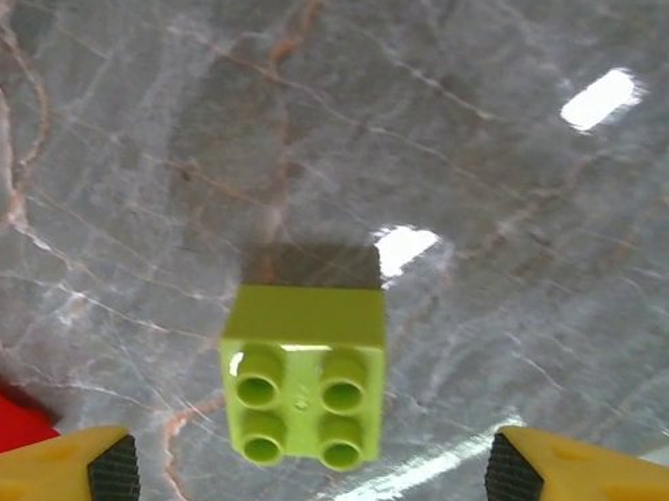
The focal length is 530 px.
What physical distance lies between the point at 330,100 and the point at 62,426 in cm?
11.6

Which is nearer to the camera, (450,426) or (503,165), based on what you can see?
(503,165)

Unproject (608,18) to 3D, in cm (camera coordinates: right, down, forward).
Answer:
(4.4, -3.7, 8.6)

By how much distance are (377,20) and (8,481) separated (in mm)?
88

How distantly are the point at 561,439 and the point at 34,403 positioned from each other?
0.13 m

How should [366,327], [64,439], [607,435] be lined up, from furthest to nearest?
[607,435], [366,327], [64,439]

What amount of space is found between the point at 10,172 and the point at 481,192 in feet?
0.31

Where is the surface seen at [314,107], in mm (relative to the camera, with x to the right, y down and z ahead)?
(-4, -26, 95)

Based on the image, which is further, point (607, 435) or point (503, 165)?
point (607, 435)

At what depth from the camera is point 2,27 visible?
90mm

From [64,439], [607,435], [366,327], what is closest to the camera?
[64,439]

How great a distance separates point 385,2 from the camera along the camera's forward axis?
3.38 inches

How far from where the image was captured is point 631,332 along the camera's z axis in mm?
116

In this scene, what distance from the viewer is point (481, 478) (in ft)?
0.47

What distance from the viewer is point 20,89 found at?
0.10 m

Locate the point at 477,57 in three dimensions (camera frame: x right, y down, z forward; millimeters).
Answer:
(24, -32, 89)

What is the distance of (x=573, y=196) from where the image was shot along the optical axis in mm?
101

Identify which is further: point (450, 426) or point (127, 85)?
point (450, 426)

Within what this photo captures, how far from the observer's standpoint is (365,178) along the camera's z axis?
0.332 feet

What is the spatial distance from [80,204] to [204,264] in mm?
28

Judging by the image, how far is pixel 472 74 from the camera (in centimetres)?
9.1

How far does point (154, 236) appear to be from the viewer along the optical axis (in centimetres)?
11.0

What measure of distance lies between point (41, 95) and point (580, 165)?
101 millimetres
